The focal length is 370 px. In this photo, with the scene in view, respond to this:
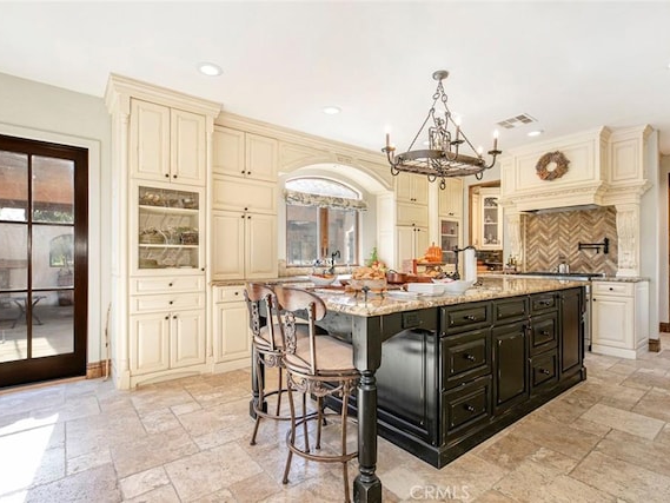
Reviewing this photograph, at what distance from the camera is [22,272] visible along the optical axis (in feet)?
10.9

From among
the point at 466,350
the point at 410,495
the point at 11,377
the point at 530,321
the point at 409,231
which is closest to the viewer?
the point at 410,495

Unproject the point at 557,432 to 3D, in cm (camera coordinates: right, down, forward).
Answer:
(146, 119, 238)

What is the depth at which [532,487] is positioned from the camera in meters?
1.83

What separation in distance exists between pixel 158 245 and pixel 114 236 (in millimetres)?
387

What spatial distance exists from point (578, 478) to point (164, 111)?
13.5 ft

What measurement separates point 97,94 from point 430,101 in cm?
319

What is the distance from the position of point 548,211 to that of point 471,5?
396 centimetres

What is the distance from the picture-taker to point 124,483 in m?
1.92

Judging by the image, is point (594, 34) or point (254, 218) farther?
point (254, 218)

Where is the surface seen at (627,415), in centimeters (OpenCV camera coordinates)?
(213, 119, 263)

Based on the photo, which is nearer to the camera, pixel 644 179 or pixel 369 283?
pixel 369 283

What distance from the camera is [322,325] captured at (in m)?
1.97

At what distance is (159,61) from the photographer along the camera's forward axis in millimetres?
2910

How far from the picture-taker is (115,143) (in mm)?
3394

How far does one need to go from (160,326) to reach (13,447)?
1298mm

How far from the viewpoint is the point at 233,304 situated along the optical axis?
385 centimetres

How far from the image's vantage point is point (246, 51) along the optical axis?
276 centimetres

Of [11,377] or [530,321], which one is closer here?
[530,321]

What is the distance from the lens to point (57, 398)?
10.0 ft

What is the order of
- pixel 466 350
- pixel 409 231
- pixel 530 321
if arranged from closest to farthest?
pixel 466 350, pixel 530 321, pixel 409 231

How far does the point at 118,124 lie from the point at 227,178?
109cm

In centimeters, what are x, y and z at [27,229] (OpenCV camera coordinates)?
(-274, -20, 335)
